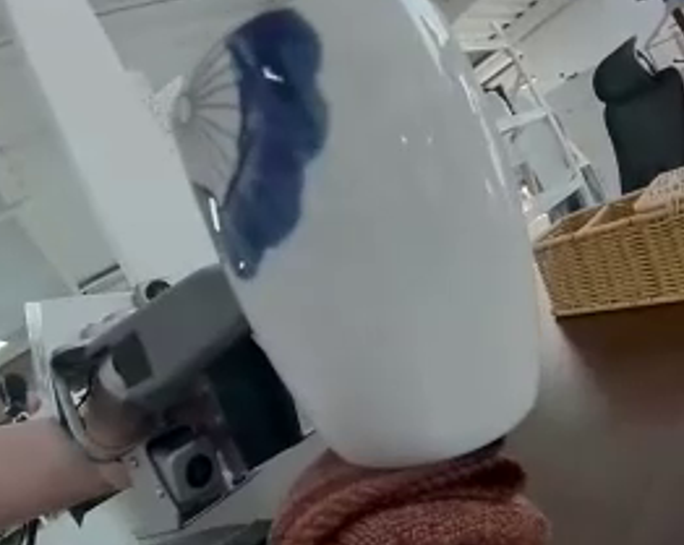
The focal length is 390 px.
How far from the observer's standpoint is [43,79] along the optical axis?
0.82 m

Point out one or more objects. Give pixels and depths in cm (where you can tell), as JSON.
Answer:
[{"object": "mug", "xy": [382, 225]}, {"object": "rust-red cloth", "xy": [382, 517], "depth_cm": 7.3}]

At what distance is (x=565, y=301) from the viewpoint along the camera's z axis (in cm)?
43.1

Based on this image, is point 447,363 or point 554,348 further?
point 554,348

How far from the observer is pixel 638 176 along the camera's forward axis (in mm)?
1238

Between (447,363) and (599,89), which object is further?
(599,89)

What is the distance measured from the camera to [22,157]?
7.043ft

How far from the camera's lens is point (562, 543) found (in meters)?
0.16

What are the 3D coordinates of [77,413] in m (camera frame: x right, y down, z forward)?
(-0.131, 0.067, 0.161)

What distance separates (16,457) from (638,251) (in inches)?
21.36

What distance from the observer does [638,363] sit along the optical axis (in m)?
0.28

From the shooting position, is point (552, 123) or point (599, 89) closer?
point (599, 89)

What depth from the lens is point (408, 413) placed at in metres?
0.07

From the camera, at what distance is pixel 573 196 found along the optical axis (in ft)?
6.71

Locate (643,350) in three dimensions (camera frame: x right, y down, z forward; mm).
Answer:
(259, 58, 290)

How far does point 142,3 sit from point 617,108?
7.592ft

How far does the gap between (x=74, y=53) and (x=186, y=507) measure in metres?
1.20

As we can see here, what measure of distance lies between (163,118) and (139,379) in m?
1.07
